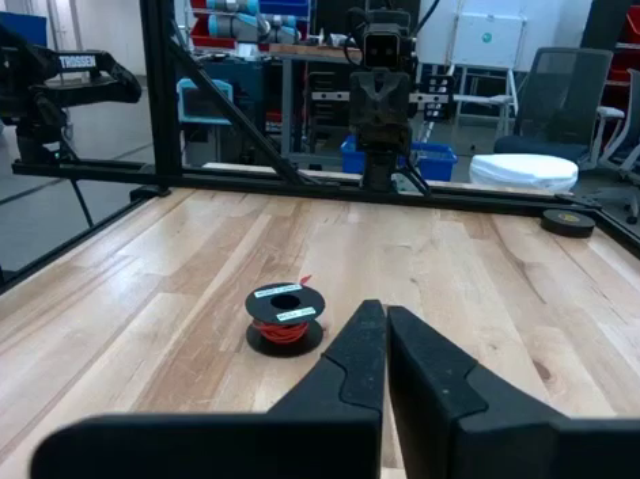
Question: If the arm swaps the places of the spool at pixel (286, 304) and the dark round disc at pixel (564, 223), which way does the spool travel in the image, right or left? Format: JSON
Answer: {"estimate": "right"}

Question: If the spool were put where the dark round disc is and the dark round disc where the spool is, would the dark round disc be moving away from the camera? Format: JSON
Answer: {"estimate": "no"}

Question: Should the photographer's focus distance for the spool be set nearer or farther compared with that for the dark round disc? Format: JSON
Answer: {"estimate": "nearer"}

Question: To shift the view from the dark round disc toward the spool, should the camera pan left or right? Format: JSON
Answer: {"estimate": "left"}

